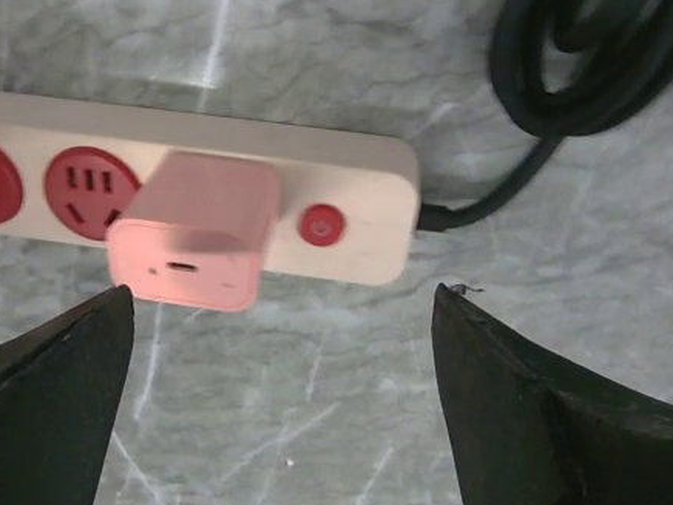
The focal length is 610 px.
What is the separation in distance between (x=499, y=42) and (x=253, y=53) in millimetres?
81

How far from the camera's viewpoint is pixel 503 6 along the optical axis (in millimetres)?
181

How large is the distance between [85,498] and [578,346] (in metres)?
0.213

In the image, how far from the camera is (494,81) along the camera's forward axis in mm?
188

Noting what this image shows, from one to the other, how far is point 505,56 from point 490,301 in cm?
10.9

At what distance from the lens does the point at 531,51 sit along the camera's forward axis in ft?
0.609

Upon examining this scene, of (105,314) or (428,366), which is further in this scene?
(428,366)

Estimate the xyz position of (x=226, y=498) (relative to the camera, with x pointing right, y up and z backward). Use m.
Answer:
(-0.063, -0.139, -0.346)

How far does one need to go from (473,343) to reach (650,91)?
0.343ft

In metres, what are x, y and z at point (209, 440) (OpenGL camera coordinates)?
(-0.067, -0.099, -0.321)

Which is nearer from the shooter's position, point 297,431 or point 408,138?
point 408,138

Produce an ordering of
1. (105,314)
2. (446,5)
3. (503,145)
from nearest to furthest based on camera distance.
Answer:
(105,314) → (446,5) → (503,145)

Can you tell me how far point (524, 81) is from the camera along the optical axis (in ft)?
0.607

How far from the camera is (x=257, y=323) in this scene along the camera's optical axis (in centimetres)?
27.3

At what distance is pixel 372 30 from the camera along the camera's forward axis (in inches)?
7.84

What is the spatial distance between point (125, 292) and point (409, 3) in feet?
0.416

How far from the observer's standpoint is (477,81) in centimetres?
20.6

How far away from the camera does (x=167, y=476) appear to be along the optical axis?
1.116 ft

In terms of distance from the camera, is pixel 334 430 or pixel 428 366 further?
pixel 334 430

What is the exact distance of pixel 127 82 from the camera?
0.703 feet

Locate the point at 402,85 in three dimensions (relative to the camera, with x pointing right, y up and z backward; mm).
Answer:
(22, 58, -209)

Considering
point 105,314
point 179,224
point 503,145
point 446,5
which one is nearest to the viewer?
point 105,314
